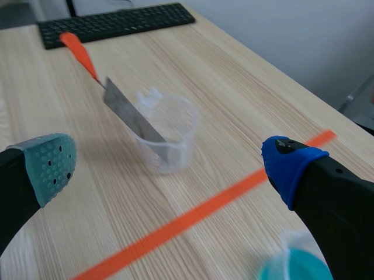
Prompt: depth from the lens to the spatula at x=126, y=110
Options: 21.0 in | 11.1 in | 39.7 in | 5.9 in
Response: 11.1 in

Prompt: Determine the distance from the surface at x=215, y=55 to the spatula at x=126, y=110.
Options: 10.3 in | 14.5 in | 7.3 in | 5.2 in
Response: 14.5 in

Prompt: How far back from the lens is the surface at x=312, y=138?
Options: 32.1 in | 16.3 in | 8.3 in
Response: 16.3 in

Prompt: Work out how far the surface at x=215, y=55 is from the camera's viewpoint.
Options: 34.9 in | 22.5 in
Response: 22.5 in

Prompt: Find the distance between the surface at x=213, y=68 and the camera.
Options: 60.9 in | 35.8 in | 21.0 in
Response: 21.0 in

